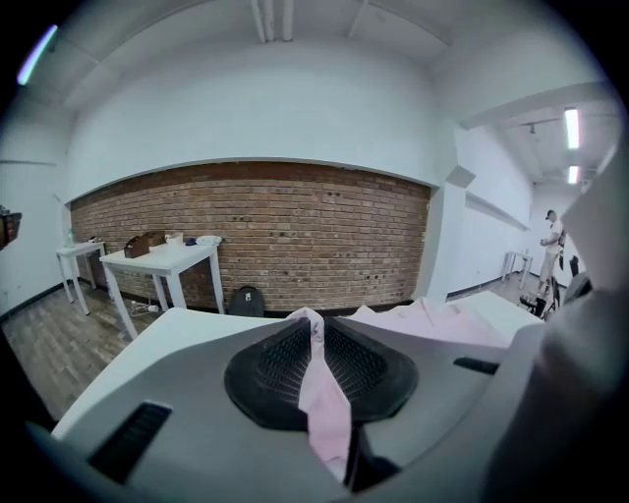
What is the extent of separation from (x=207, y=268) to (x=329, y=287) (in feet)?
3.715

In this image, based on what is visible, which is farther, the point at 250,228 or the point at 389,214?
the point at 389,214

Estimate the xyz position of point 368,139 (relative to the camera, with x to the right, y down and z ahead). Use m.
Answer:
(0.435, -0.874, 1.011)

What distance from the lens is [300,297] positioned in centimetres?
135.3

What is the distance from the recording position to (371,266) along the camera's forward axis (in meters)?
1.397

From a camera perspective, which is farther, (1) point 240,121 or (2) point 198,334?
(1) point 240,121

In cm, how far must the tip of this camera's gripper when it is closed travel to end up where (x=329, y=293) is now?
134.8

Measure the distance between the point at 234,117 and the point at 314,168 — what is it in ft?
2.483

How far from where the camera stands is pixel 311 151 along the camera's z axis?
0.985 metres

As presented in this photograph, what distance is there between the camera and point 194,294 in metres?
1.180

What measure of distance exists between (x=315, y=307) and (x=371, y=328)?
142.9 cm

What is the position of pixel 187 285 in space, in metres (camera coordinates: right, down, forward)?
(-1.231, 0.378, 1.153)

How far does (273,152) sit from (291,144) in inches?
5.57

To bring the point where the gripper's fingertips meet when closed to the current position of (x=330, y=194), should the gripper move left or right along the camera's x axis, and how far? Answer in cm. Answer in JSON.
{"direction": "right", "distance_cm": 12.8}

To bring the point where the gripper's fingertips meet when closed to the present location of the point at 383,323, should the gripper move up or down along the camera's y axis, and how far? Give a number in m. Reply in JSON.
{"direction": "down", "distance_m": 0.136}

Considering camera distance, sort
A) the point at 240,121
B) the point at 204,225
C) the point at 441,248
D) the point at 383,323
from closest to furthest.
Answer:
1. the point at 383,323
2. the point at 240,121
3. the point at 204,225
4. the point at 441,248

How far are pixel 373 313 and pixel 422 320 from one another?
0.135 m

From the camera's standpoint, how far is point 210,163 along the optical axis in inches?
38.99

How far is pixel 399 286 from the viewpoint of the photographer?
4.959ft

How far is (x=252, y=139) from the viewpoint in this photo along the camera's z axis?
2.955 feet

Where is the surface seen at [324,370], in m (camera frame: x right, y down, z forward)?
(0.017, 0.206, 0.202)

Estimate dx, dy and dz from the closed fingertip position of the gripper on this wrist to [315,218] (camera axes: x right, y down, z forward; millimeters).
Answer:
(4, -287, 1113)

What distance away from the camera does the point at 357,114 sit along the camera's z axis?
0.951 metres

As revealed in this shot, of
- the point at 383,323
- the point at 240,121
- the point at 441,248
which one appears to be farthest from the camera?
the point at 441,248

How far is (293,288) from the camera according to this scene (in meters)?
1.323

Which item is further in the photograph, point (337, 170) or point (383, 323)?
point (337, 170)

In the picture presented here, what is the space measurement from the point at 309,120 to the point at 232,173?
0.731 meters
